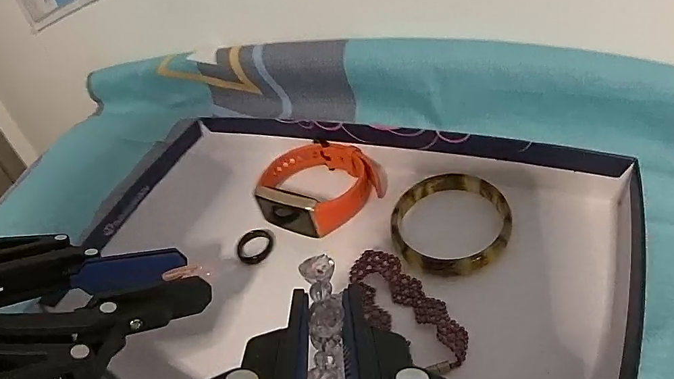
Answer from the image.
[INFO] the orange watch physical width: 6.7 cm
